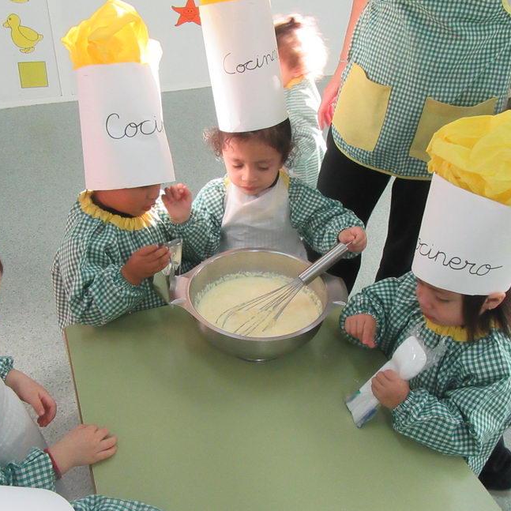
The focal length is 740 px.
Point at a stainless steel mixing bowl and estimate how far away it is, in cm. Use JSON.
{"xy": [254, 263], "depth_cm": 146.2}
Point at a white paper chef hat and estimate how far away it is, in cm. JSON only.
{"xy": [120, 99], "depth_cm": 130.8}
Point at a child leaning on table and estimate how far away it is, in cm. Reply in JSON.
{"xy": [463, 285], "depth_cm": 118.1}
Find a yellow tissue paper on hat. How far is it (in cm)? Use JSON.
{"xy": [497, 160], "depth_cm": 108.5}
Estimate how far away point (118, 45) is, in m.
1.276
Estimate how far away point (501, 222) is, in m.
1.107
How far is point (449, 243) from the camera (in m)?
1.159
